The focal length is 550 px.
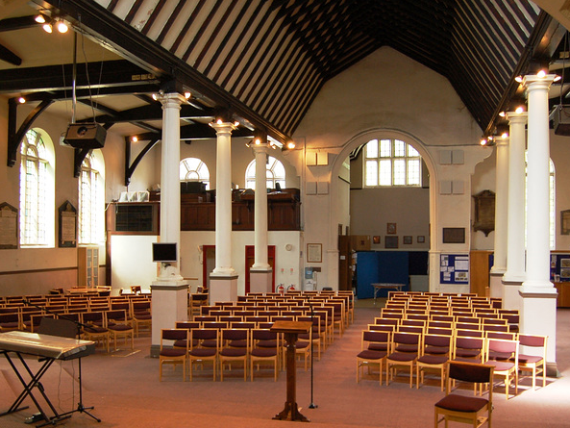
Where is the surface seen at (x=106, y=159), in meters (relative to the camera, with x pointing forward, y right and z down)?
(20.33, -6.65, -2.04)

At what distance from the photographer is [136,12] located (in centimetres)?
884

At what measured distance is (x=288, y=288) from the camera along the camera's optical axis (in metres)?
19.5

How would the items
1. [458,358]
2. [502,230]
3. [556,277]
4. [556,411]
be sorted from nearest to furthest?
1. [556,411]
2. [458,358]
3. [502,230]
4. [556,277]

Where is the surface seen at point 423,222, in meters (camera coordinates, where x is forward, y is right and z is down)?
(23.34, 5.84, 0.37)

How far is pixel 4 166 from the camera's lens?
1546cm

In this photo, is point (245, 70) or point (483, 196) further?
point (483, 196)

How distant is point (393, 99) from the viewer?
65.5 ft

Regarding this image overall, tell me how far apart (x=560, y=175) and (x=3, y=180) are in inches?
724

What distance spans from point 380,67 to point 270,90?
594 cm

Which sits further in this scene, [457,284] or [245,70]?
[457,284]

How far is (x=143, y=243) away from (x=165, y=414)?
14.4m

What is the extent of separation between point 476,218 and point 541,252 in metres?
10.8

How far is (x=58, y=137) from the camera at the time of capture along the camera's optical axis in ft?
58.0

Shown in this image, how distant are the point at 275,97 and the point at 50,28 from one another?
968cm

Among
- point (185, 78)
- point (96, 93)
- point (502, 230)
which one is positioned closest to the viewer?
point (185, 78)

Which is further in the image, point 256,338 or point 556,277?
point 556,277

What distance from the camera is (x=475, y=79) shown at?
15062mm

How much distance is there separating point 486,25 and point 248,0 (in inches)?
193

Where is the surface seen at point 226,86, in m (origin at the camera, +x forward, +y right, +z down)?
(13.22, -1.41, -3.07)

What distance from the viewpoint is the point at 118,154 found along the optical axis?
21182mm

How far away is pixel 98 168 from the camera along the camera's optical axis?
2018 centimetres

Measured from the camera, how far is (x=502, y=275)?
16.3 m
